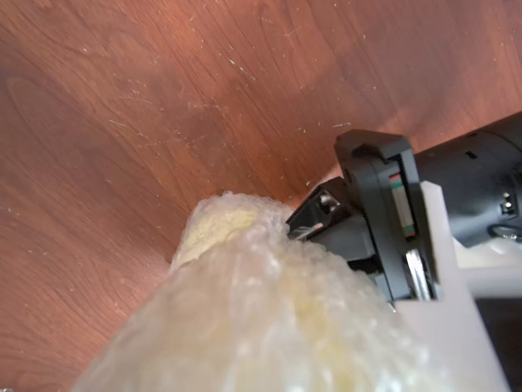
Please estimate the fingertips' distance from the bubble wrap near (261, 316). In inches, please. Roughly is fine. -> approx. 1 inch
